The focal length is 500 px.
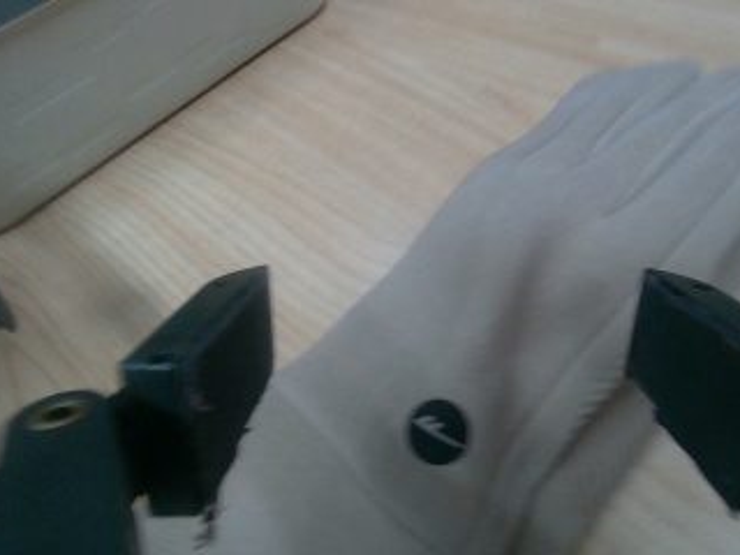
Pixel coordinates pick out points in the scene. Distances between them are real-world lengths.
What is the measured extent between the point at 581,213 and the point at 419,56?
0.533 feet

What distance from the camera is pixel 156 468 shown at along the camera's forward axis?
70 millimetres

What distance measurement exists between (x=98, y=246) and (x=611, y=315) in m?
0.21

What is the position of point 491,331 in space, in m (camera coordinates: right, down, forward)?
(0.033, 0.015, 0.136)

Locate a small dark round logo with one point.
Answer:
(438, 431)

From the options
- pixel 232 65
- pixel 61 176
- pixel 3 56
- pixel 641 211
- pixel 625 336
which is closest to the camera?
pixel 625 336

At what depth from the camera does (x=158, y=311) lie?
7.99 inches

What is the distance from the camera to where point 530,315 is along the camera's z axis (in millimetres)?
135

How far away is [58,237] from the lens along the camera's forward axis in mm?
241

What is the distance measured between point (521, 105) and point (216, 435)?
0.671 ft

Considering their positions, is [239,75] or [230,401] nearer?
[230,401]

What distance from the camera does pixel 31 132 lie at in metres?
0.23

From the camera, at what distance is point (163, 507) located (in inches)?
2.85

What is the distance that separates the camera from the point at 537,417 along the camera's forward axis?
128 mm

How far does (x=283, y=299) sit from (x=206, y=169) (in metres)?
0.09

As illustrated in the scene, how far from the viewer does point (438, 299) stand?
148 mm

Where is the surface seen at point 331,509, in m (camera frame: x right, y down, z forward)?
(-0.010, 0.064, 0.139)

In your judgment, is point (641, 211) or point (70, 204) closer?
point (641, 211)
